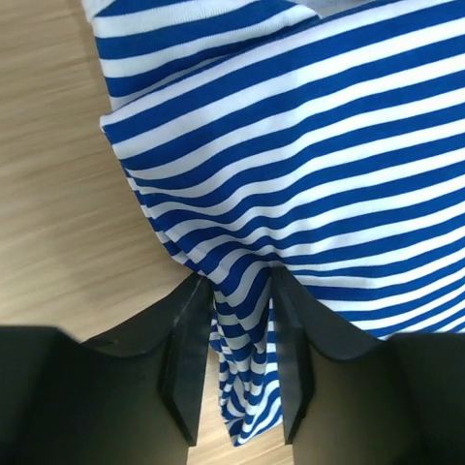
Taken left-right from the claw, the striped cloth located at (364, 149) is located 0.04 m right.
